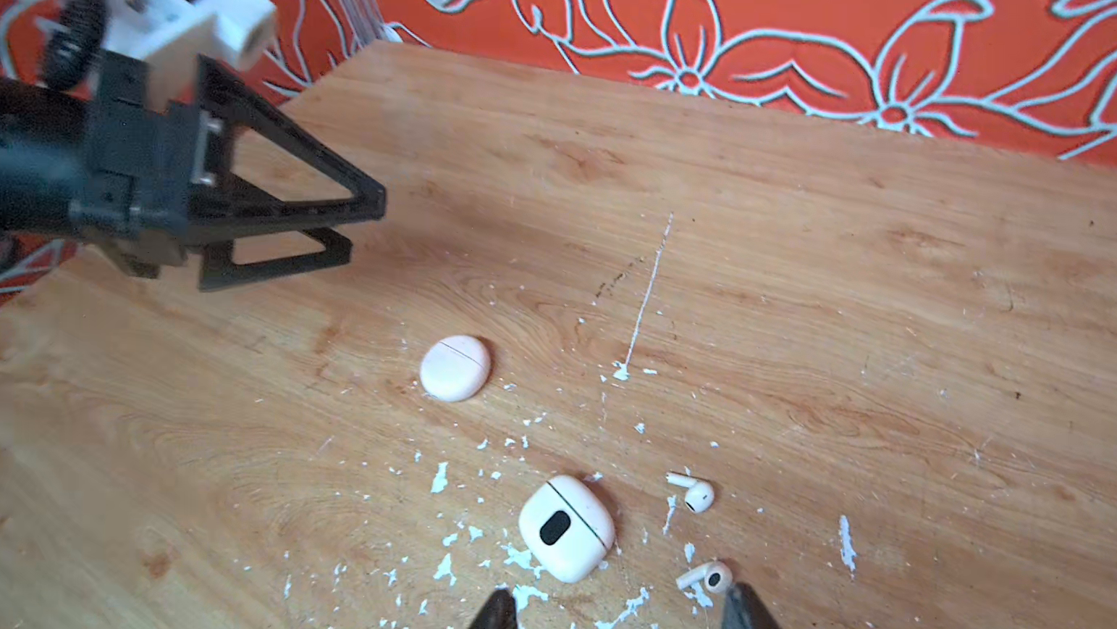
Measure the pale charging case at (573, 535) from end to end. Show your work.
Physical span ≈ 5.3 cm
Endpoints: (533, 495), (599, 561)
Span in the image = √((599 − 533)² + (561 − 495)²) = 93 px
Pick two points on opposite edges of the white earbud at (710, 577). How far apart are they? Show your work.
Physical span ≈ 3.0 cm
Endpoints: (679, 577), (732, 577)
Span in the image = 732 − 679 = 53 px
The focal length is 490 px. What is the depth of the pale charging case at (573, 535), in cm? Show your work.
Depth = focal length × physical span ÷ span in the image = 490 × 5.3 ÷ 93 = 27.9 cm
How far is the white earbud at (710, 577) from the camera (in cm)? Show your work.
Depth = focal length × physical span ÷ span in the image = 490 × 3.0 ÷ 53 = 27.7 cm
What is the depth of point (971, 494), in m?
0.298
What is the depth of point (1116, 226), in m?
0.419
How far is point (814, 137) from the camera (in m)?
0.523
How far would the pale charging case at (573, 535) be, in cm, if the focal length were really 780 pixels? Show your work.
Depth = focal length × physical span ÷ span in the image = 780 × 5.3 ÷ 93 = 44.5 cm
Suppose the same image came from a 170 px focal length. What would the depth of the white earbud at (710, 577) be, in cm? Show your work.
Depth = focal length × physical span ÷ span in the image = 170 × 3.0 ÷ 53 = 9.6 cm
